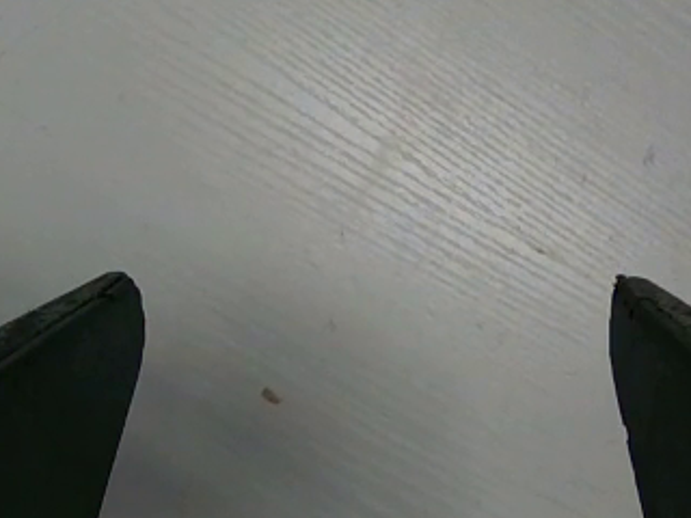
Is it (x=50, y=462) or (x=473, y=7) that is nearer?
(x=50, y=462)

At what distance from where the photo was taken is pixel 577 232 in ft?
0.94

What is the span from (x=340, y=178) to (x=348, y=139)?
13 mm

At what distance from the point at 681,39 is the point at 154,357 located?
0.21 m

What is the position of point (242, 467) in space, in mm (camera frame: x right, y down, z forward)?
(-32, 66, 278)

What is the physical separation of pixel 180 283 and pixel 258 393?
0.142 ft

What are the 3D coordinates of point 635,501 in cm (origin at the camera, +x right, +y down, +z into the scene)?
(10.0, 8.3, 29.0)

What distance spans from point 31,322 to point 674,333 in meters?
0.09

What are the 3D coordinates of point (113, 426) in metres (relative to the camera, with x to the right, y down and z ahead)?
(-0.037, 0.027, 0.140)

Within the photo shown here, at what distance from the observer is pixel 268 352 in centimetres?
27.8

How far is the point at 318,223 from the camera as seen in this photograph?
0.28 metres

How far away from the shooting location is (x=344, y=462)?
0.28 m

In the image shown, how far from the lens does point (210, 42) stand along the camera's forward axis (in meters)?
0.28

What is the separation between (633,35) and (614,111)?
0.03 metres

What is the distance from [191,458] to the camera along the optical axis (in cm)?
27.7

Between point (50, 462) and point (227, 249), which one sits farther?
point (227, 249)

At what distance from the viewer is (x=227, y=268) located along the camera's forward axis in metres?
0.28

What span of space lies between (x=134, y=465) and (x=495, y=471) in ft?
0.38

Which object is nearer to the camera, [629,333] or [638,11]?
[629,333]

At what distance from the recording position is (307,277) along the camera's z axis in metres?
0.28

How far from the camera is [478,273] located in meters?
0.28
